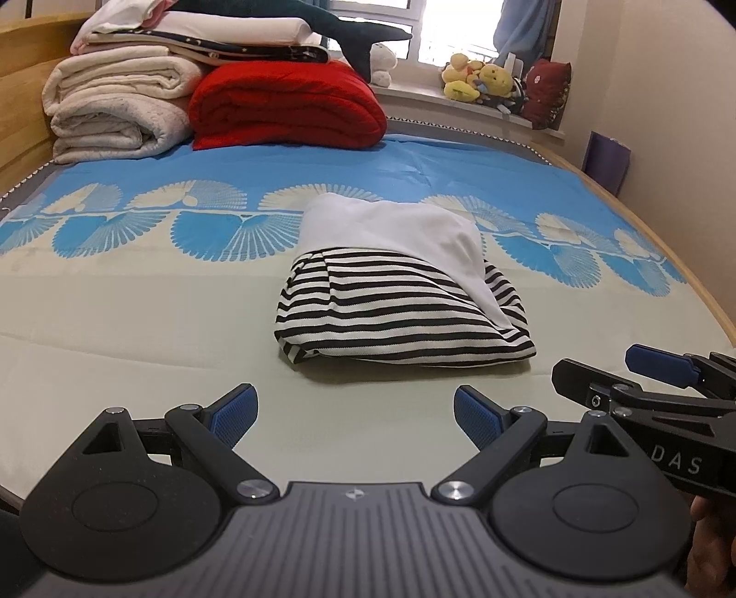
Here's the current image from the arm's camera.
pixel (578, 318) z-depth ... 47 cm.
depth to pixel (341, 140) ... 92 cm.
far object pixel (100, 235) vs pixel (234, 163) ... Pixel (234, 163).
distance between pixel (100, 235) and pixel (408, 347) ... 58 cm.
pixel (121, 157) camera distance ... 79 cm.
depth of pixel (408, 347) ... 34 cm.
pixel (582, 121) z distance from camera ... 123 cm.
